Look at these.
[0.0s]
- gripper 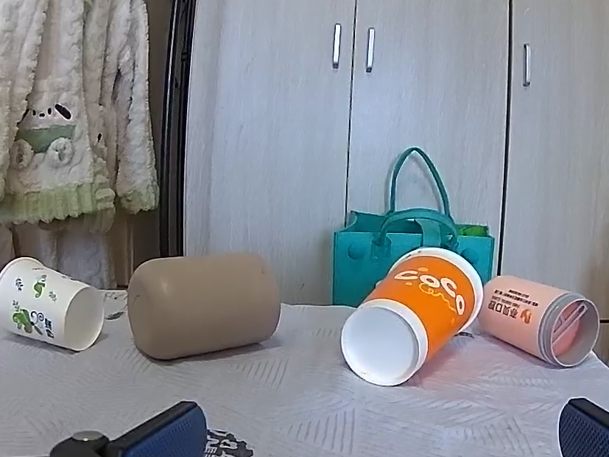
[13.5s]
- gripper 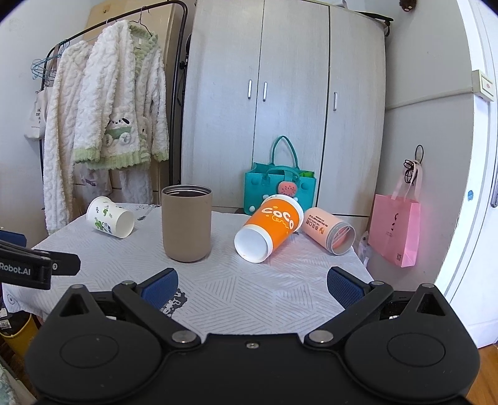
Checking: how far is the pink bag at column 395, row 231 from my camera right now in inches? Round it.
Estimated at 32in.

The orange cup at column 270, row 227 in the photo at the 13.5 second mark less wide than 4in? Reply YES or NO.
YES

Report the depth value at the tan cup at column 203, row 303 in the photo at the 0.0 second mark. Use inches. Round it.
15in, roughly.

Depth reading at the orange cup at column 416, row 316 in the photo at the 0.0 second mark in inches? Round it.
Maybe 15in.

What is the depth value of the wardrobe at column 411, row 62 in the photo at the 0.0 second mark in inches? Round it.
Close to 44in.

